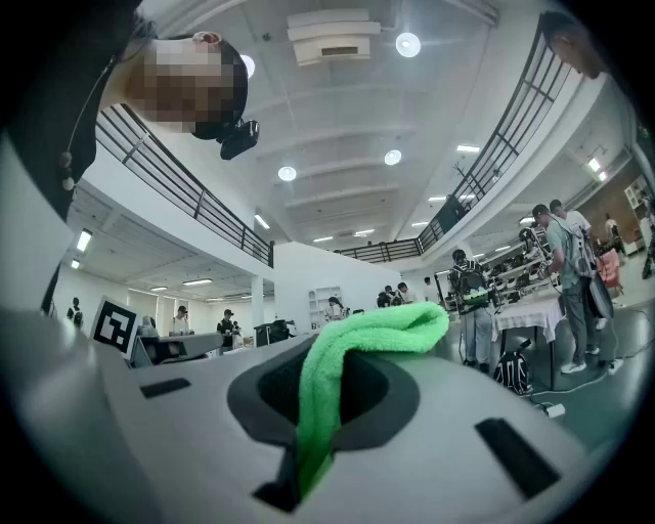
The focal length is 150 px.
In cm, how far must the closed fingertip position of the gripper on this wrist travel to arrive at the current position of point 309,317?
407.4

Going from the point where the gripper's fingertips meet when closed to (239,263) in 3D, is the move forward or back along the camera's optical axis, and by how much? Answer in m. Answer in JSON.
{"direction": "forward", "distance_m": 2.938}

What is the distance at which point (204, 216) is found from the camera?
7.411ft

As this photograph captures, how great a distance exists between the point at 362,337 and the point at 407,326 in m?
0.030

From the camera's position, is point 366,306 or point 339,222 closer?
point 366,306

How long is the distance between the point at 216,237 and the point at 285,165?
10.176 feet

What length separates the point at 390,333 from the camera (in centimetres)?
7.7

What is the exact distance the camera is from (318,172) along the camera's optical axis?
4573 mm

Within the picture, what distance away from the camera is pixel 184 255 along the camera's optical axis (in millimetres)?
2513

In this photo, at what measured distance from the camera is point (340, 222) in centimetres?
654.2

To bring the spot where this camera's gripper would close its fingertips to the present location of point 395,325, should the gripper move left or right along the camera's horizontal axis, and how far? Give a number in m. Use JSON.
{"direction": "right", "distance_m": 0.047}

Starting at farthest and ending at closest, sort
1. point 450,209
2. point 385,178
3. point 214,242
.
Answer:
1. point 385,178
2. point 450,209
3. point 214,242

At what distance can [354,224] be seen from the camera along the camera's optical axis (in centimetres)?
662.6

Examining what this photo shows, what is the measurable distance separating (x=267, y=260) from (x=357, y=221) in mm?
4117

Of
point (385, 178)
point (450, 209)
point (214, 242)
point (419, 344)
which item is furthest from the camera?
point (385, 178)

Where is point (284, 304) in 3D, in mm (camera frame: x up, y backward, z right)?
(-1251, -4024, -1169)

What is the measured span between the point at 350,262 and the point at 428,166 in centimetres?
376.1

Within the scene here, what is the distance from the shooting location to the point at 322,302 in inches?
157.11

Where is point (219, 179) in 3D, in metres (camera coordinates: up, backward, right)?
(1.873, -2.977, -2.538)

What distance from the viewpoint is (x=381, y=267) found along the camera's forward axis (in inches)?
168.93

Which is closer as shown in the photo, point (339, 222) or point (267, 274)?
point (267, 274)

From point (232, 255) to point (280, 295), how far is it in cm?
178.4

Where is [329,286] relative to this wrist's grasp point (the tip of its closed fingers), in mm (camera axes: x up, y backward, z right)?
(-692, -4028, 66)

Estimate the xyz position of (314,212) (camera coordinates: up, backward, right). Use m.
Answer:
(1.894, -6.122, -0.496)

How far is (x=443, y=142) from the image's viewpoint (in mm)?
2866

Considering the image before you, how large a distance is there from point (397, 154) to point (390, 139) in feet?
2.873
